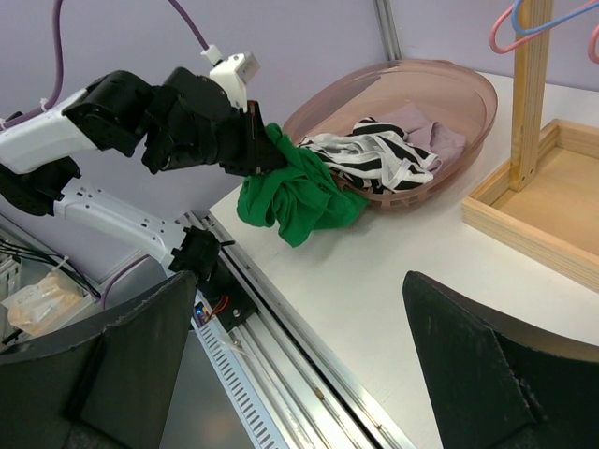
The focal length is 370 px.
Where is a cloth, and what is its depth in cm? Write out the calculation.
Location: (298, 195)
Opposite edges: (270, 227), (320, 160)
Size in the image = sqrt((320 - 270)^2 + (227 - 160)^2) = 84 px
Real size: about 13.4 cm
Depth = focal length * real size / size in the image = 370 * 13.4 / 84 = 59.0 cm
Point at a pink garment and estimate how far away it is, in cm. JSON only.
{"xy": [431, 136], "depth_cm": 73.6}
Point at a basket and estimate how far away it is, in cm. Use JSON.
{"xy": [456, 97], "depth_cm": 74.8}
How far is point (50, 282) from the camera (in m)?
0.842
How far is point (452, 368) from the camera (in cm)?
10.1
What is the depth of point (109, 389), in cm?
8.2
